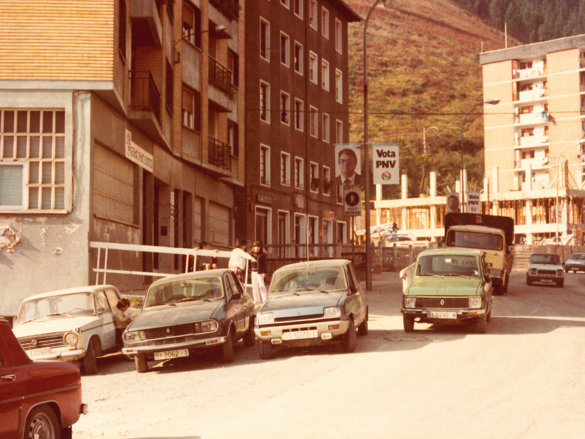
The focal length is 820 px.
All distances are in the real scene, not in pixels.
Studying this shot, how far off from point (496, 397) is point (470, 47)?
51.1ft

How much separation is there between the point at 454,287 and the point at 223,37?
63.9 feet

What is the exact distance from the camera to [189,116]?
96.8ft

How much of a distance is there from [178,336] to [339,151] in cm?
1630

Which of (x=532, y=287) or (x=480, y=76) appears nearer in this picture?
(x=532, y=287)

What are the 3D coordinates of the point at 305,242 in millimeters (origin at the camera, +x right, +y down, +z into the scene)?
(626, 1148, 40601)

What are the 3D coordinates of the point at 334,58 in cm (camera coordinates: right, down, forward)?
(240, -922, 4702)

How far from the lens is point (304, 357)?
1370 cm

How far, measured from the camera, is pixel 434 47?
4229cm

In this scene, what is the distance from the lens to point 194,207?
30.1m

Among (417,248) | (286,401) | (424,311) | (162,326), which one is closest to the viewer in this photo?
(286,401)

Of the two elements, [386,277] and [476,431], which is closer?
[476,431]

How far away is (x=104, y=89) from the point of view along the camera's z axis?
1549cm

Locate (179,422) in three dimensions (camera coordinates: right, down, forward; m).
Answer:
(-1.17, 2.10, 8.45)

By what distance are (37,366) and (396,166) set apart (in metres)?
21.3

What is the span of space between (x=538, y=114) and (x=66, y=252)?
201 ft

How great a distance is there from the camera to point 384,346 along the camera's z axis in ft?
47.4

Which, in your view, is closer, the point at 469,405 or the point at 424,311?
the point at 469,405

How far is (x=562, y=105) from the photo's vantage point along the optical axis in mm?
38551

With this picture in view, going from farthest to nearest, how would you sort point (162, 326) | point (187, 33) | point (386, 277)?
point (386, 277) > point (187, 33) > point (162, 326)

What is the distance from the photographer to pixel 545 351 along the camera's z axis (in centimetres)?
1340

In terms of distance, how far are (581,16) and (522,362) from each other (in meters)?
5.31

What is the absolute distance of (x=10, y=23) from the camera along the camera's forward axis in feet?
36.8
